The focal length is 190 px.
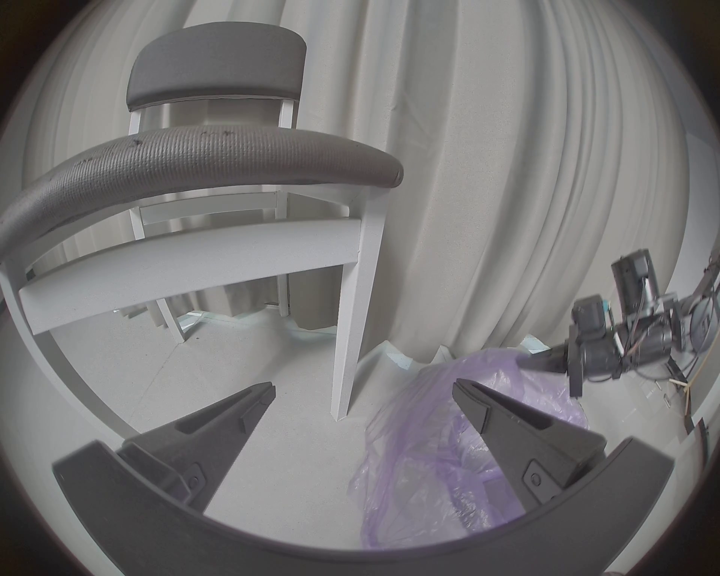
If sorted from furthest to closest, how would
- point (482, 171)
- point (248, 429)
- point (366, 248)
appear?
point (482, 171), point (366, 248), point (248, 429)

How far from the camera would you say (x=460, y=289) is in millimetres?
382

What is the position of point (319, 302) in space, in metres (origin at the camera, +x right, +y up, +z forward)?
(-0.099, -0.036, 0.472)

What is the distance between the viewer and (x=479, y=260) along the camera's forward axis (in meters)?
0.341

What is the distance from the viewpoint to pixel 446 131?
0.280 metres

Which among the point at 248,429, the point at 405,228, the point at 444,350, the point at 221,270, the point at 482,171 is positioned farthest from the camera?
the point at 444,350

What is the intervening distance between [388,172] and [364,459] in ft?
1.427

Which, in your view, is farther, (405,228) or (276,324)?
(276,324)

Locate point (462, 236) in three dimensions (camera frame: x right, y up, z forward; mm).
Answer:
(198, 101, 340)

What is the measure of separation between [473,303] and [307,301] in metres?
0.419

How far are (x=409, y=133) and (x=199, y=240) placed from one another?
349mm

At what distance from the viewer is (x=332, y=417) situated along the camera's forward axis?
13.84 inches

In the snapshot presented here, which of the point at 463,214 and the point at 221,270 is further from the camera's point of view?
the point at 463,214

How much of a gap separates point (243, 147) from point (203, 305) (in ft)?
1.947

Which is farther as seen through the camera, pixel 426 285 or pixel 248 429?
pixel 426 285

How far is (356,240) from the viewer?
16.7 cm

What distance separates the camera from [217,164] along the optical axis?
70 millimetres

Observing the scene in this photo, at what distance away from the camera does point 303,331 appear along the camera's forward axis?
0.542m

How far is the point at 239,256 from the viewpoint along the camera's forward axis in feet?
0.403

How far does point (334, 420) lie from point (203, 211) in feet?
1.689

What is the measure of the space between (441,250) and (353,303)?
0.262 m

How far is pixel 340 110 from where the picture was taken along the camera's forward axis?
0.871ft

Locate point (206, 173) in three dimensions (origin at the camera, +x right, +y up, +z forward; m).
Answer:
(-0.076, 0.057, 0.071)
